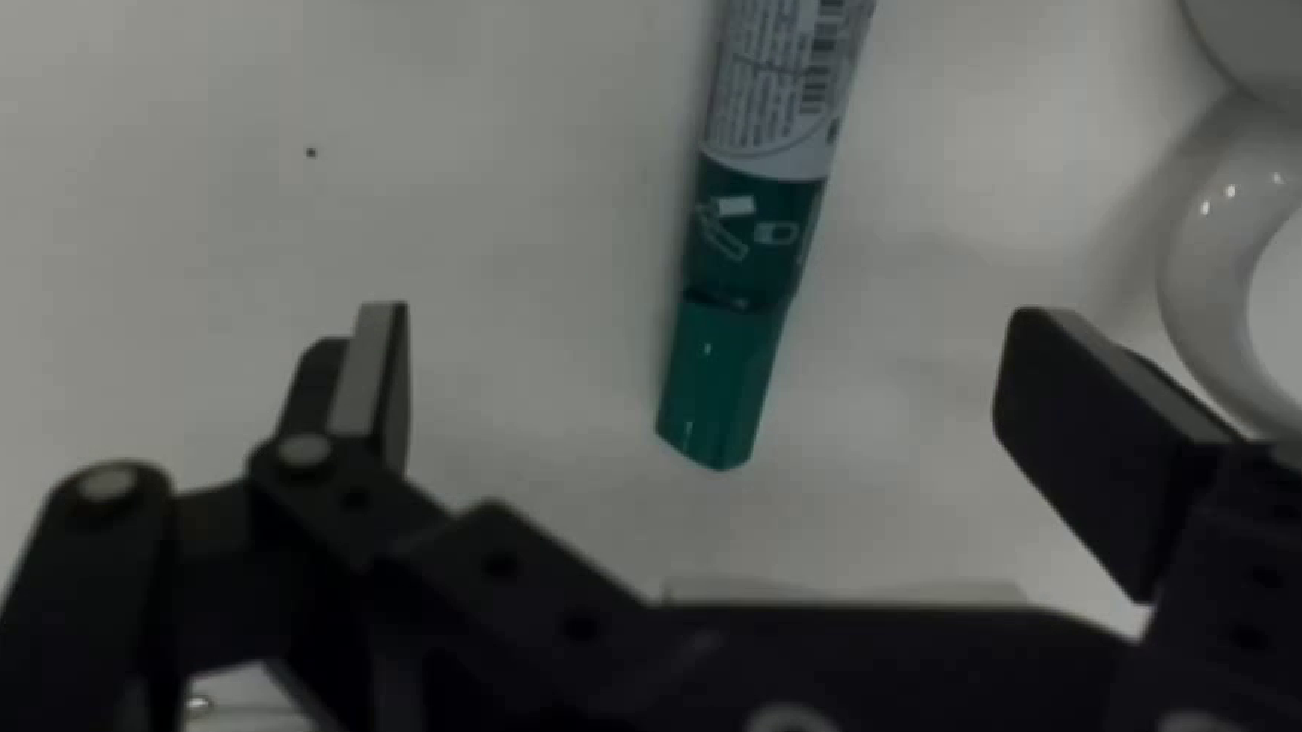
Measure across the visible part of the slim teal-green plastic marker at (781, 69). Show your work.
True size: about 2.2 cm
Edge pixels: (711, 58), (853, 82)
Apparent size = sqrt((853 - 711)^2 + (82 - 58)^2) = 144 px
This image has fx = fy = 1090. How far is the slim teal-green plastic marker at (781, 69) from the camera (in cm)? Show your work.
Distance = focal length * true size / apparent size = 1090 * 2.2 / 144 = 16.7 cm
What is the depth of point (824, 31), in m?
0.163
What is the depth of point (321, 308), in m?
0.207
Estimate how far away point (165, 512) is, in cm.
10.4
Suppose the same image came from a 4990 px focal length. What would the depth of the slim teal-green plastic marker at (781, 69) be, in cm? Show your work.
Distance = focal length * true size / apparent size = 4990 * 2.2 / 144 = 76.2 cm
